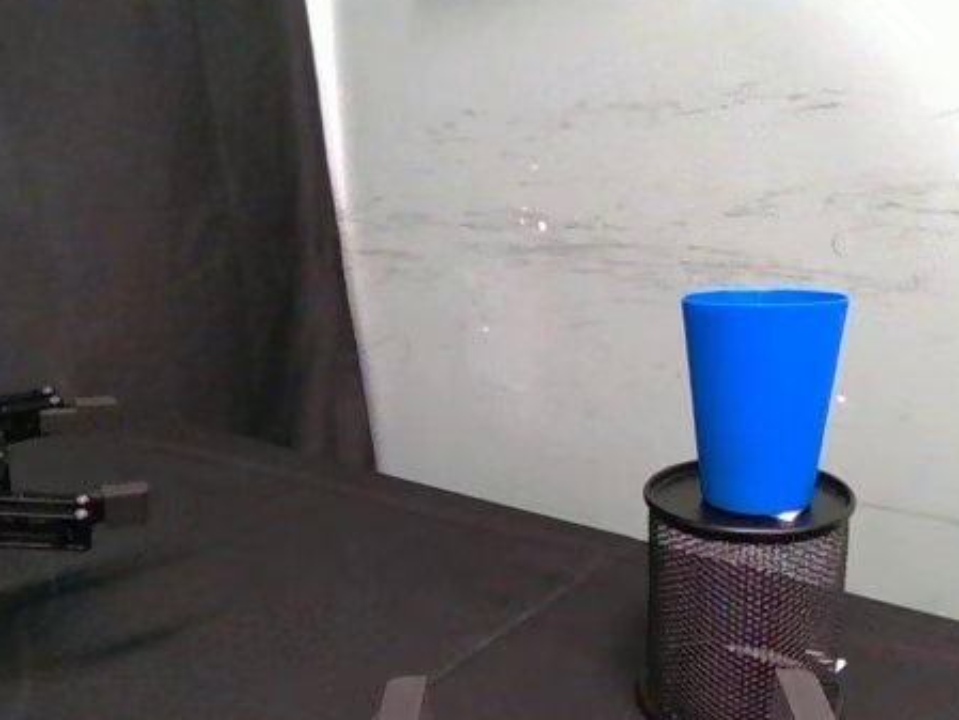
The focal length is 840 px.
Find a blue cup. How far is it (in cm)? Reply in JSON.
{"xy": [761, 345], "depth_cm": 30.1}
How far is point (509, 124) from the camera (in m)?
0.866
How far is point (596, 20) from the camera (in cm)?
77.4
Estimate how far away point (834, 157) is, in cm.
66.9
